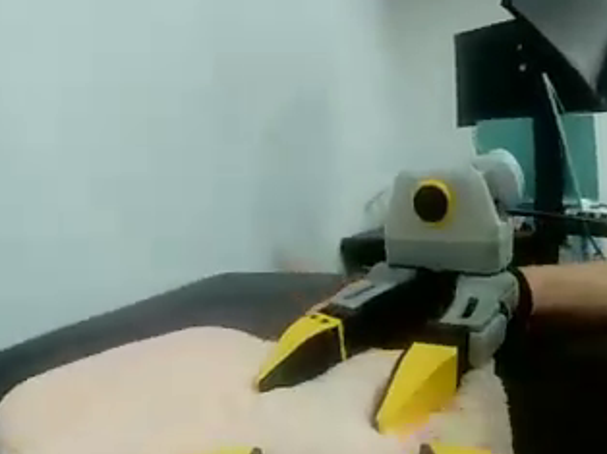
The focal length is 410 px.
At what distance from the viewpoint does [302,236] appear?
3.474 feet

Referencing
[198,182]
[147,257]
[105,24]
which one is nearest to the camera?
[105,24]

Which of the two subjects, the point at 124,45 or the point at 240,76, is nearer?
the point at 124,45

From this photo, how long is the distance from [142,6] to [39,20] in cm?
19.0

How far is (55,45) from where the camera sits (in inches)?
15.50

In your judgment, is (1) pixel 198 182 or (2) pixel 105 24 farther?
(1) pixel 198 182

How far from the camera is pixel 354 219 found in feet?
4.69

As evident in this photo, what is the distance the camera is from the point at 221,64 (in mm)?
727

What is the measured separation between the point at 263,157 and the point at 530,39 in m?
0.59

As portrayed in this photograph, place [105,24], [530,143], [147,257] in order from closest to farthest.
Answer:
[105,24] → [147,257] → [530,143]

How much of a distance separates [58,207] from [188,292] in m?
0.23

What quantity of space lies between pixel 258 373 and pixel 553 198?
2.538 ft

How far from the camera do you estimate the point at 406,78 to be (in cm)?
195.3

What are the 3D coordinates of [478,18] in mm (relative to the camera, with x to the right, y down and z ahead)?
(833, -1072, 1725)

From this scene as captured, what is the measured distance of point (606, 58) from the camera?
768 mm

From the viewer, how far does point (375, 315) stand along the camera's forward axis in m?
0.23

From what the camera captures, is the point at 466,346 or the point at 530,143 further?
the point at 530,143

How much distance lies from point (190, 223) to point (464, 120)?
0.90m

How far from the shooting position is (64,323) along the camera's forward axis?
42.4 cm

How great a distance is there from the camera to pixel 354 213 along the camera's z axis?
1.43m

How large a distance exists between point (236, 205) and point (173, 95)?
0.26m

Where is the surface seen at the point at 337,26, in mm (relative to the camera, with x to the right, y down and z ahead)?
(98, -681, 1262)

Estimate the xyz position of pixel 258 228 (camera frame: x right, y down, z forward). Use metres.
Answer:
(-0.096, 0.003, 0.864)
